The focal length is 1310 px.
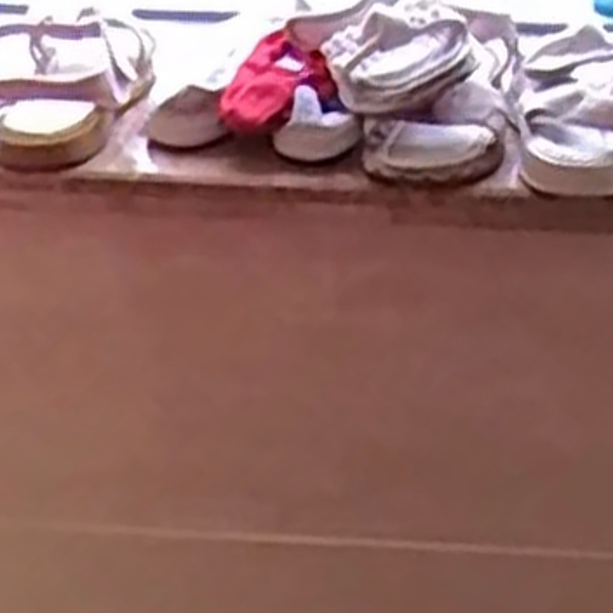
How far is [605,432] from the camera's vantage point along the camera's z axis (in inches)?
34.00

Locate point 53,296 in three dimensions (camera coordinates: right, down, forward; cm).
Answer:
(-15.8, -0.6, 84.2)

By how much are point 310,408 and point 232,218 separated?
0.553 ft

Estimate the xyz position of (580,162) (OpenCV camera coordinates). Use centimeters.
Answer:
(15.4, -8.1, 72.5)

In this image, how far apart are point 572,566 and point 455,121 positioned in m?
0.367

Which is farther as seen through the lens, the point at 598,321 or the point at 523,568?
the point at 523,568

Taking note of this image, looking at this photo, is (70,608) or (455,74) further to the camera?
(70,608)

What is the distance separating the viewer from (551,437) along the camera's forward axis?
2.874 ft

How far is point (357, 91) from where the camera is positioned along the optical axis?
74.8 cm

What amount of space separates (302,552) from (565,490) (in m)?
0.197

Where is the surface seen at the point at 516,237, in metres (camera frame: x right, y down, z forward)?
(0.122, -0.040, 0.754)

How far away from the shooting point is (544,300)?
0.794m

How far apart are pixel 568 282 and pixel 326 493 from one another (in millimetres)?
248

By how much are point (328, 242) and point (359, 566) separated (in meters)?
0.290

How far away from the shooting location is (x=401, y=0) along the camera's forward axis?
2.388 ft

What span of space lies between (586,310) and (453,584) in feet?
0.879

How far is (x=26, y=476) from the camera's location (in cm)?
91.9

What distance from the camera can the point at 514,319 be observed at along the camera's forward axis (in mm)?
811

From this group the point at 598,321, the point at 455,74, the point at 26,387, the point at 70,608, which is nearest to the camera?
the point at 455,74

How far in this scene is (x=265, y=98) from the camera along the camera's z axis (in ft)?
2.424

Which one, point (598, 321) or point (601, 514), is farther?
point (601, 514)

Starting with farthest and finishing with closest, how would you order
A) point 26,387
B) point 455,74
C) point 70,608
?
1. point 70,608
2. point 26,387
3. point 455,74

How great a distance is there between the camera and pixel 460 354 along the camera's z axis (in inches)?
33.04
